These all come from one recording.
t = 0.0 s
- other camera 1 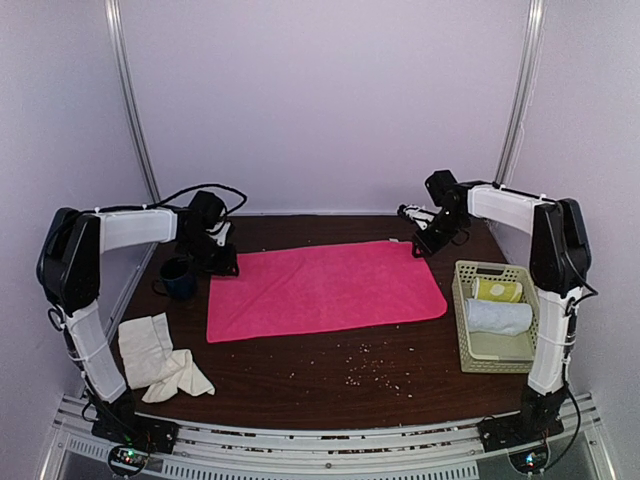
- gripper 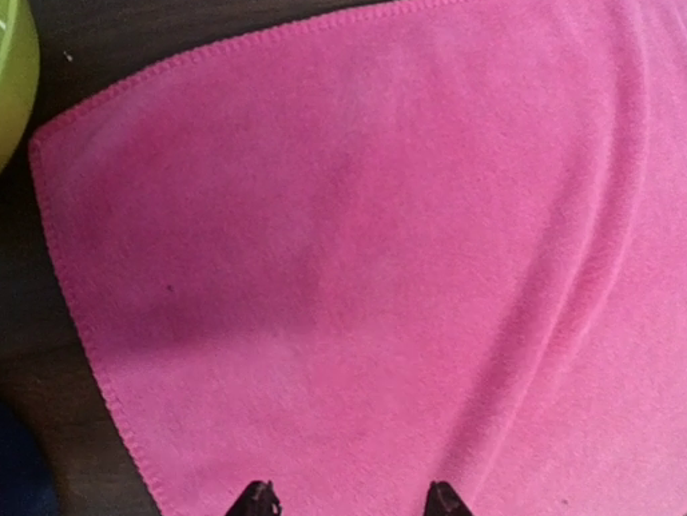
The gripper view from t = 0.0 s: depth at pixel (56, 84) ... 5 inches
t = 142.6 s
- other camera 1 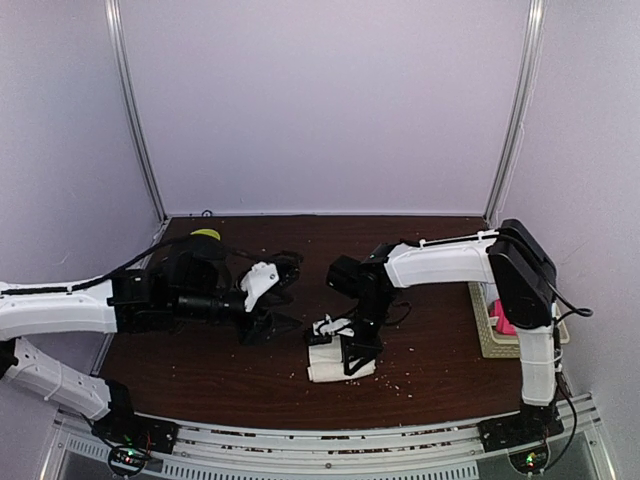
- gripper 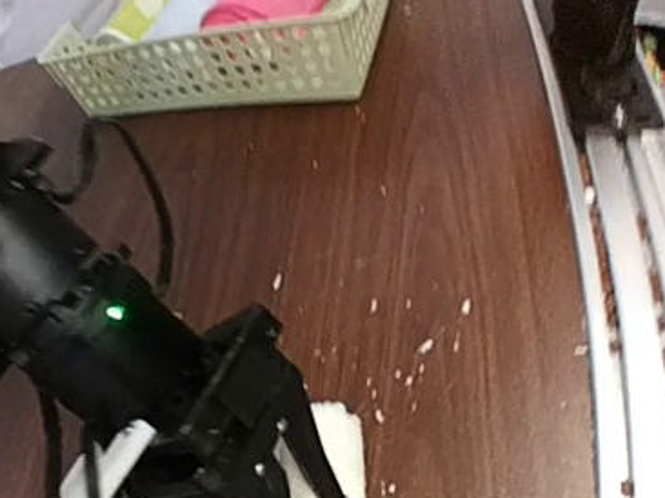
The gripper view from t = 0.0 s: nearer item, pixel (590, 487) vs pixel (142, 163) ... pixel (142, 163)
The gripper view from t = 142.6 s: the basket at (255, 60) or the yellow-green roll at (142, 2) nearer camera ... the basket
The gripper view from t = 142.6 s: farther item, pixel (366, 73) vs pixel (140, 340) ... pixel (366, 73)
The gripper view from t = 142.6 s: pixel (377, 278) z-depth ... 14 inches
